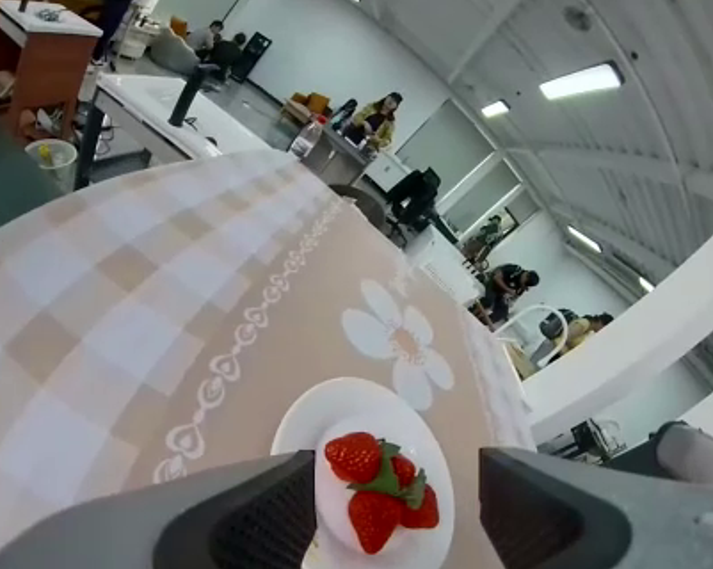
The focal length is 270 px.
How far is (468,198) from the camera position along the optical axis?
5.11m

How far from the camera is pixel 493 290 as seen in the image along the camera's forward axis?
3.71 m

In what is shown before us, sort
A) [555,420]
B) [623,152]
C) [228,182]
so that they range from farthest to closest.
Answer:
[623,152]
[555,420]
[228,182]

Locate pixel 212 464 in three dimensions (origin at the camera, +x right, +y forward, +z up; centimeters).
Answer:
(-7.8, 11.4, -8.9)

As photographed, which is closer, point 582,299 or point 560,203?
point 582,299

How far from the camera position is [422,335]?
353 mm

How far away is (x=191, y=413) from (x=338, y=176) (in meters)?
3.35

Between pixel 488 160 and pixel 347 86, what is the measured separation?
9.911 ft

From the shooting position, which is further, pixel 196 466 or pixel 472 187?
pixel 472 187

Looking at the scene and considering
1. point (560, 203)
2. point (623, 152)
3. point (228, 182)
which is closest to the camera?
point (228, 182)

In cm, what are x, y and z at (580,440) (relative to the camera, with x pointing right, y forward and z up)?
(172.7, 142.0, -118.6)

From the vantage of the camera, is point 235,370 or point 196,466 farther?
point 235,370

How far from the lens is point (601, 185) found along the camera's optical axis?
2.79 m

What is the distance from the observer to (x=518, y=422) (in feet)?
1.19

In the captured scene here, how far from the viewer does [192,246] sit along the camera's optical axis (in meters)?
0.21

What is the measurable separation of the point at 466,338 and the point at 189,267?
43.0 cm

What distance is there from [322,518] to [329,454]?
40 millimetres

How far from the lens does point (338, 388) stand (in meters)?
0.20

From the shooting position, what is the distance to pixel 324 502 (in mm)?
130

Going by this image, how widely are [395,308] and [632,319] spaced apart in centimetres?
118.4

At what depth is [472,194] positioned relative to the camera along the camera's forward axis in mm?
5069

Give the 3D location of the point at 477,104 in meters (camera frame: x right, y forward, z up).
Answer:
(2.143, 4.384, 3.526)
